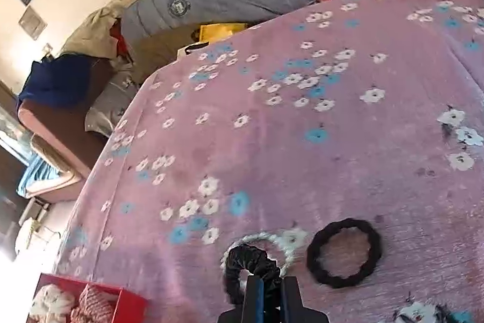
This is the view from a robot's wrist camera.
**How wide is the black scrunchie at 320,239, so I know how far to open the claw?**
58 millimetres.

**Estimate the distance between the camera and the black scrunchie at 320,239.**
236 millimetres.

